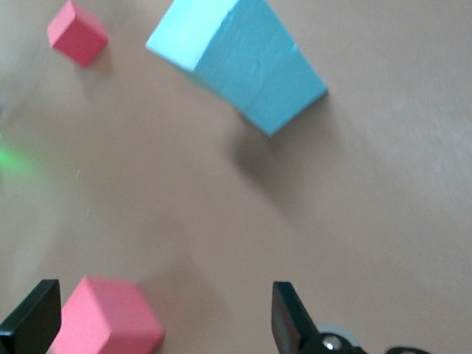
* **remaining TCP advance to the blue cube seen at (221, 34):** 5.8 centimeters
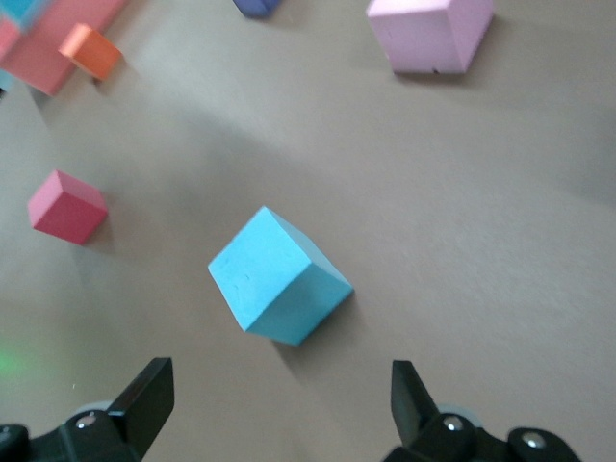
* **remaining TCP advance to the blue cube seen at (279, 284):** 5.6 centimeters
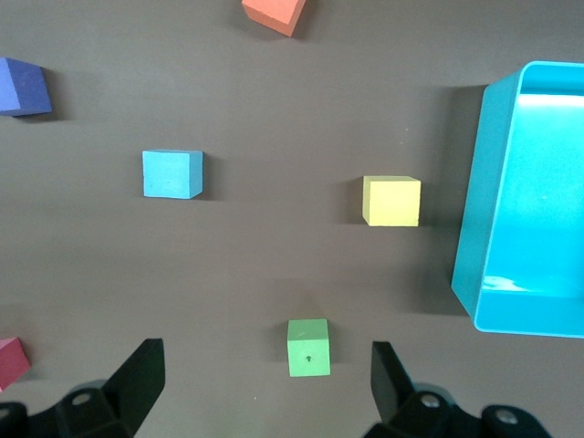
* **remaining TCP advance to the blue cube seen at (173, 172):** 30.4 centimeters
